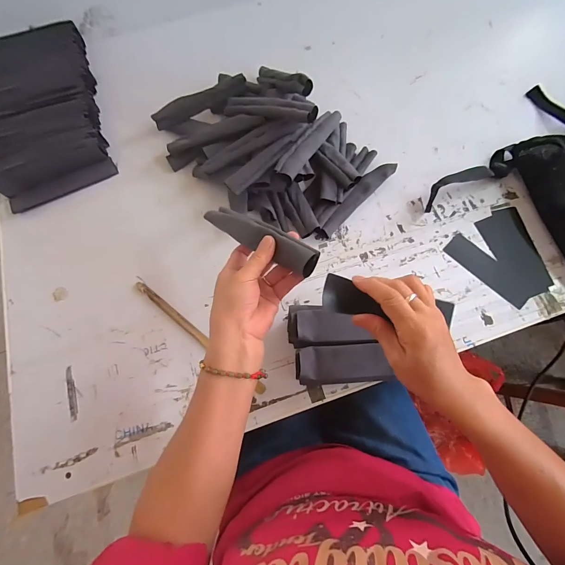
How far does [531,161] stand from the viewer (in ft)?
1.748

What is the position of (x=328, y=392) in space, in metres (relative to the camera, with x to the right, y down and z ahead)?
(0.071, 0.164, 0.476)

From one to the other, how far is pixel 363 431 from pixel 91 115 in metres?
0.742

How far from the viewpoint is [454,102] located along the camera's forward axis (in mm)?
633

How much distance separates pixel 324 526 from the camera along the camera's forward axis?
29.1 cm

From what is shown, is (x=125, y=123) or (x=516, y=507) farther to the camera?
(x=125, y=123)

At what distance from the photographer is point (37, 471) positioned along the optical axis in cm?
46.9

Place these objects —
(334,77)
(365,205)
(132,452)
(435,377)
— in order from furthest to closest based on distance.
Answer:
1. (334,77)
2. (365,205)
3. (132,452)
4. (435,377)

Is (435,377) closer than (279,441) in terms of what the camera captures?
Yes

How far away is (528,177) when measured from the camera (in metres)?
0.538

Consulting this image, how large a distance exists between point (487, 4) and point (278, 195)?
66.8 centimetres

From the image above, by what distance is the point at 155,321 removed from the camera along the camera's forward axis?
53.1 cm

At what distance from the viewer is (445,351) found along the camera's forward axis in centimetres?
28.6

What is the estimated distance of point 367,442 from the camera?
19.36 inches

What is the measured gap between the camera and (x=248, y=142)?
1.799 ft

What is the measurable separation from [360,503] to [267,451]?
0.193 metres

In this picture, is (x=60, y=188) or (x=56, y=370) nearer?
(x=56, y=370)

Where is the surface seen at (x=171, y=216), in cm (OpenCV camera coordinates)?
(-19.8, -11.9, 59.7)

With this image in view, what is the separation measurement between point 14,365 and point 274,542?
0.480m

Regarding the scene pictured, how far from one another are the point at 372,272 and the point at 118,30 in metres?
0.784

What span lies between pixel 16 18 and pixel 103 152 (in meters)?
0.350

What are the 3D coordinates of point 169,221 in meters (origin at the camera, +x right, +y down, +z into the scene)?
(-0.199, -0.110, 0.594)

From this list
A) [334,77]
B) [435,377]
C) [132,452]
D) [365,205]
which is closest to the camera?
[435,377]
